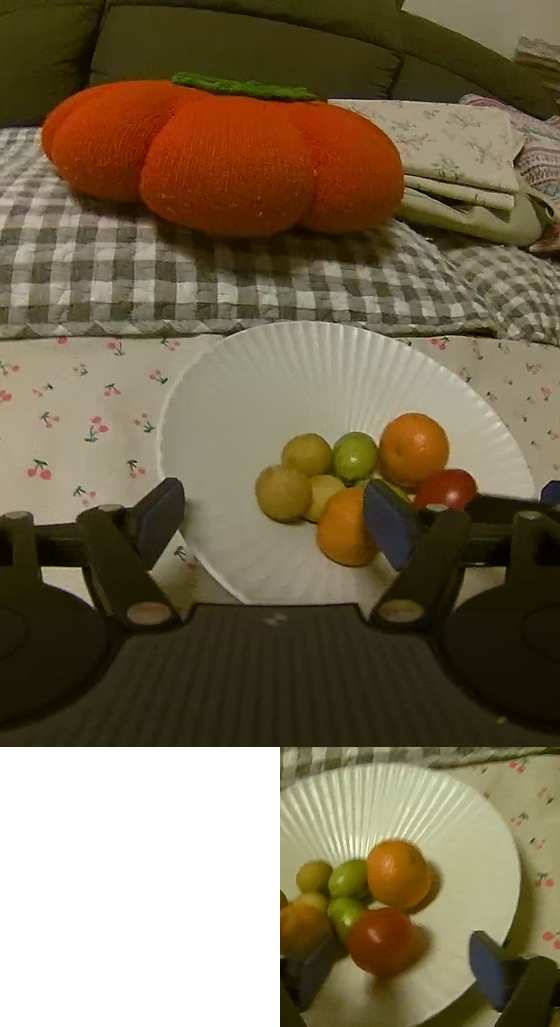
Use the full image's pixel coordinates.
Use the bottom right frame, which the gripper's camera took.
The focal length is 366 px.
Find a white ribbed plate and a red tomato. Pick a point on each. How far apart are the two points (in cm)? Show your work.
White ribbed plate: at (381, 803), depth ≈ 28.2 cm
Red tomato: at (382, 941), depth ≈ 18.4 cm
Gap across the image ≈ 8.4 cm
Depth gap = 28.2 - 18.4 = 9.8 cm
Straight-line distance = sqrt(gap across the image^2 + depth gap^2) = sqrt(8.4^2 + 9.8^2) = 12.9 cm
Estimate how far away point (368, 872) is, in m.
0.225
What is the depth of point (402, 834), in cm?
26.9
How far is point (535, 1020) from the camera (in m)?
0.064
